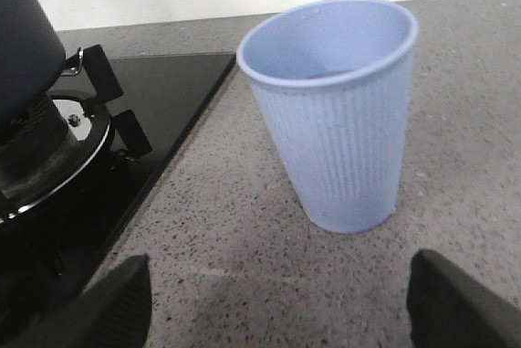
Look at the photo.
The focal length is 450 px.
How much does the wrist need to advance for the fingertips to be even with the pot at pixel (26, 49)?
Roughly 21.4 cm.
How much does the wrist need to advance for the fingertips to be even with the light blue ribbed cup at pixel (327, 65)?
Roughly 15.6 cm.
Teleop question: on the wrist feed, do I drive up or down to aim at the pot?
Up.
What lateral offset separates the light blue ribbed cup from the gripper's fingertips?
Right: 2.6 cm.
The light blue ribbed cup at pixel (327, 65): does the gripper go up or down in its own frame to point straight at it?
Up.
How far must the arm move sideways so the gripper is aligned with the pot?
Left: 17.0 cm.
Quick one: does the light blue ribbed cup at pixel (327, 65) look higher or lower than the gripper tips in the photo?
Higher.
